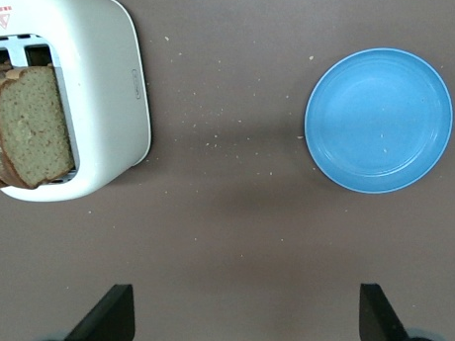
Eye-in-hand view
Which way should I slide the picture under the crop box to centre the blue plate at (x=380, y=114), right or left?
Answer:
left
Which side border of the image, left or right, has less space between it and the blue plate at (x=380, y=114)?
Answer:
right
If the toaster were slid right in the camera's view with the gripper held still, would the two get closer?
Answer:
yes
